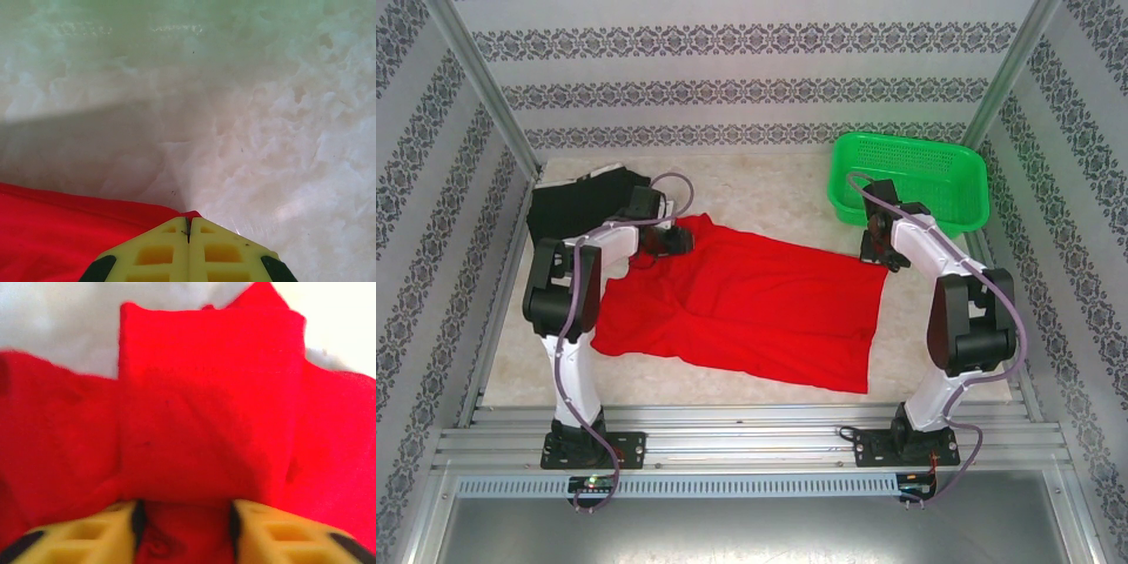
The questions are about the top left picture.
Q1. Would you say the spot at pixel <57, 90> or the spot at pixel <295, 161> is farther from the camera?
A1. Looks like the spot at pixel <295, 161>.

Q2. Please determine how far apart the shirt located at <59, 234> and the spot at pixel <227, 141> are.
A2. 13.6 cm or so.

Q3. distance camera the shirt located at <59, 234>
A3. Estimated at 15.6 cm.

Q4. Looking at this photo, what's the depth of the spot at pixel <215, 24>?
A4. Around 16.8 cm.

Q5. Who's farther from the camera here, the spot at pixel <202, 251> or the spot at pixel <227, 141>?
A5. Farther: the spot at pixel <227, 141>

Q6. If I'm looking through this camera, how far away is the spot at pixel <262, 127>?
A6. Estimated at 18.1 cm.

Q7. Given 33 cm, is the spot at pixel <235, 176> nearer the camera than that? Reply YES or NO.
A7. YES.

